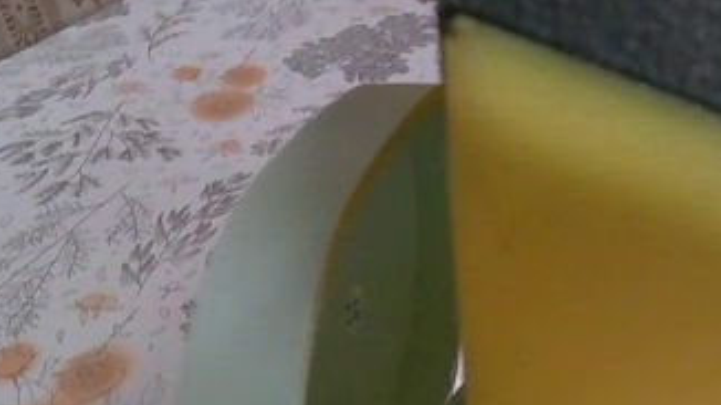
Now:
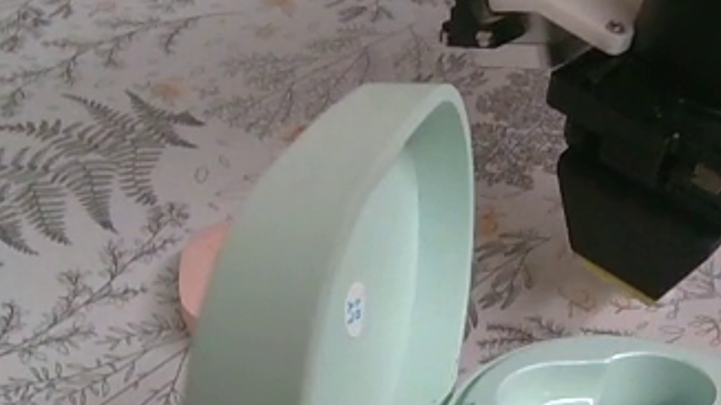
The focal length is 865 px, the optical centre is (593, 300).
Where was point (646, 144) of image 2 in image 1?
moved
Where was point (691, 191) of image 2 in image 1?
moved
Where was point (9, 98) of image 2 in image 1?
out of view
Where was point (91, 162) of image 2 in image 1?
out of view
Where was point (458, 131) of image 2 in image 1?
moved
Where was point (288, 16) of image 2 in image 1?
out of view
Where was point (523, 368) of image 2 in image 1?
moved
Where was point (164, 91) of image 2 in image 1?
out of view
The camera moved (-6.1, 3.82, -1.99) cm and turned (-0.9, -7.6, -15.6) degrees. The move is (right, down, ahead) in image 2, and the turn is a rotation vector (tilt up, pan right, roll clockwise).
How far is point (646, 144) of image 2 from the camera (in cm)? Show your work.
Match in image 1: it moved, so can't triangulate
Depth by eye: about 24.6 cm
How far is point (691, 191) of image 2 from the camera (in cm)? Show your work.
Match in image 1: it moved, so can't triangulate
Depth by eye: about 26.2 cm
